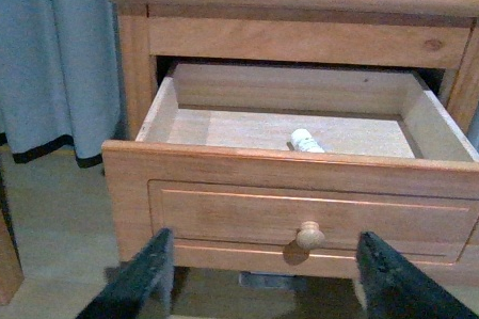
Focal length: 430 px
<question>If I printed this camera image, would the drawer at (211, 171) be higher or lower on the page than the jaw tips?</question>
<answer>In the camera image, the drawer at (211, 171) appears higher than the jaw tips.</answer>
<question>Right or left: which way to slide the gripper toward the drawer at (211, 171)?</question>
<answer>With the gripper as reference, the drawer at (211, 171) sits to the left.</answer>
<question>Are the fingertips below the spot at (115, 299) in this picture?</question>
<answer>No.</answer>
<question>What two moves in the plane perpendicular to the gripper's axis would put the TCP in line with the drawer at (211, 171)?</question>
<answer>In the gripper frame, pointing the fingers straight at the drawer at (211, 171) calls for a shift of 20 mm left and 123 mm down.</answer>
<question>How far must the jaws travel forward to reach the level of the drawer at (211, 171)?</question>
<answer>The gripper's remaining advance to be level with the drawer at (211, 171) is 231 mm.</answer>
